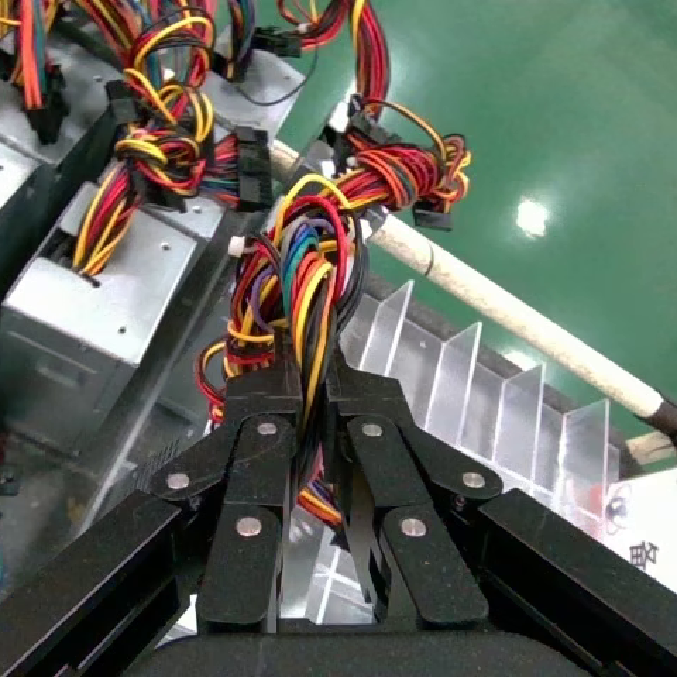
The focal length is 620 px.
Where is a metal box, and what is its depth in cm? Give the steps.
Pixel: (76, 325)
Opposite edges: (12, 288), (142, 353)
Size in pixels = sqrt((142 - 12)^2 + (353 - 288)^2) = 145 px
Real size: about 5.9 cm
Depth = focal length * real size / size in pixels = 620 * 5.9 / 145 = 25.2 cm
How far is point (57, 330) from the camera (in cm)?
25.3
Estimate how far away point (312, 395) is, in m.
0.14
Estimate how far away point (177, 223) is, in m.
0.30
